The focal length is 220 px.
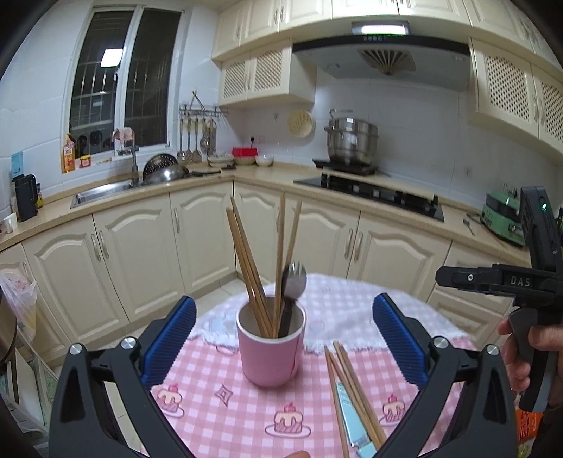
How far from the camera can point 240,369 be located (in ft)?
0.88

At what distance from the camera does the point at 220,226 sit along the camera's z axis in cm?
134.1

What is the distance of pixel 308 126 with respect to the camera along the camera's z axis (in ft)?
4.71

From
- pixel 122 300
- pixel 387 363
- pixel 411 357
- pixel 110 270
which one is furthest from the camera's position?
pixel 122 300

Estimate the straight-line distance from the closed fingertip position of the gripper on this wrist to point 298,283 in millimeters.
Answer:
136

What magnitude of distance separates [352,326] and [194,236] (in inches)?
42.38

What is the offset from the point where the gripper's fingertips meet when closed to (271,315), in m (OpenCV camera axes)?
(-0.015, 0.066, 0.131)

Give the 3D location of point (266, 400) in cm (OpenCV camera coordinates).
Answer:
(-2.3, 21.5, 22.3)

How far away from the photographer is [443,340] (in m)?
0.06

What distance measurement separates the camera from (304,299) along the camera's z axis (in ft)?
1.37

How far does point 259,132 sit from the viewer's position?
1.78m

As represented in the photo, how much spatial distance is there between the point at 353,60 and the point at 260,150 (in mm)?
1146

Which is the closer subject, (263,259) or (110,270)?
(110,270)

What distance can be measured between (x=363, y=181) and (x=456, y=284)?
873mm

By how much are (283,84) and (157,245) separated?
1.23 meters

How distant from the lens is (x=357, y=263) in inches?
36.82

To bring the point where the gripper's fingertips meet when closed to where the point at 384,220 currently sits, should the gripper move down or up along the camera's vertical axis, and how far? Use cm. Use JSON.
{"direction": "up", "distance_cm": 9.5}

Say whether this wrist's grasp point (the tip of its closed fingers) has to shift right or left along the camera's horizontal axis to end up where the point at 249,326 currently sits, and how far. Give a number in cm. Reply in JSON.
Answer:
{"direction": "left", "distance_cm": 4.2}

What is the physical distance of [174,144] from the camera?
1.45 meters

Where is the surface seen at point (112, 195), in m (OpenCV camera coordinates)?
(-0.841, -0.197, 0.807)

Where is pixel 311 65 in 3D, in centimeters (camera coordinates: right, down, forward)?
(19.8, -122.2, 119.0)

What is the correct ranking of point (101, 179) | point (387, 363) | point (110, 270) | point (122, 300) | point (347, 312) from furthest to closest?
point (101, 179)
point (122, 300)
point (110, 270)
point (347, 312)
point (387, 363)

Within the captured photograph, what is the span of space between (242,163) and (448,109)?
160.3 centimetres

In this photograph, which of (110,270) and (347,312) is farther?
(110,270)

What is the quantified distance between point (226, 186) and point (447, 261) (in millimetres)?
1232

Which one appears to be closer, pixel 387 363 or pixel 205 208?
pixel 387 363

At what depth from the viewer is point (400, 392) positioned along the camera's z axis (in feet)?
0.72
